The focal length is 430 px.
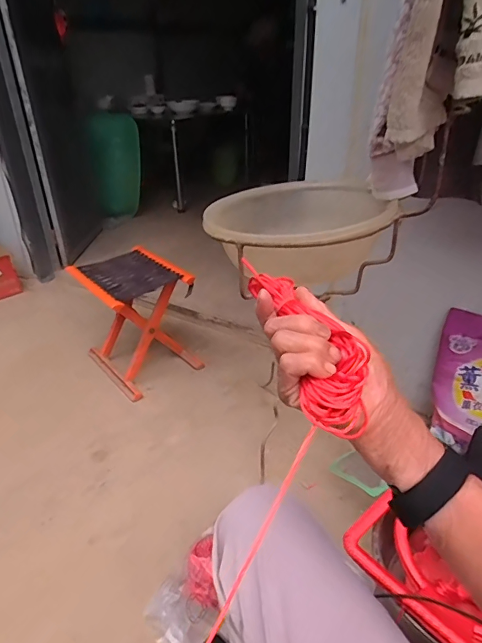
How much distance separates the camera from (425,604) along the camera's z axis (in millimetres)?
614

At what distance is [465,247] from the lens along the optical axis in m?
0.921

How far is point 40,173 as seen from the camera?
6.075 feet

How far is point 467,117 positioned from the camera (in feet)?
2.051

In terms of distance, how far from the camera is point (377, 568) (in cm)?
66.4

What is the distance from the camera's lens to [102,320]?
156.0 cm

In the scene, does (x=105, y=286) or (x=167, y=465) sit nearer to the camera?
(x=167, y=465)

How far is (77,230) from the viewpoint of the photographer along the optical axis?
219.4cm

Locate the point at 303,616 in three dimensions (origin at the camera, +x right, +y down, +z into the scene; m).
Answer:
(0.055, 0.262, 0.378)

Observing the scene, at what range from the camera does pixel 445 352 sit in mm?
1021

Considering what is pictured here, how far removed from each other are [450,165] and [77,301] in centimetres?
138.3

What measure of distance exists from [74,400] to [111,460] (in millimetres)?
296

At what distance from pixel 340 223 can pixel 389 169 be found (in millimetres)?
214

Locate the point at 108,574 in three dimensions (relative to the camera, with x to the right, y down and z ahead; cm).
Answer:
(-25.2, 48.4, 81.4)

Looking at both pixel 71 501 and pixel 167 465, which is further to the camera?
pixel 167 465

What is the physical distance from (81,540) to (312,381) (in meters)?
0.767

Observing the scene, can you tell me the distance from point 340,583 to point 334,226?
742 millimetres

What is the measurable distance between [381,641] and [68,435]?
100.6 centimetres

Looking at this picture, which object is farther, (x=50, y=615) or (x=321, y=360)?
(x=50, y=615)

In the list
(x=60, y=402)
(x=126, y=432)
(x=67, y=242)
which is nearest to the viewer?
(x=126, y=432)

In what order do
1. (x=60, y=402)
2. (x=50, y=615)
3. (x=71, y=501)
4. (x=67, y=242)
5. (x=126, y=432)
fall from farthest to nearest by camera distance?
(x=67, y=242) → (x=60, y=402) → (x=126, y=432) → (x=71, y=501) → (x=50, y=615)

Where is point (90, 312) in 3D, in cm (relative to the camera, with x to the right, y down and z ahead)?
(-55.8, -3.3, 160.5)

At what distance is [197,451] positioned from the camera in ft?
3.451
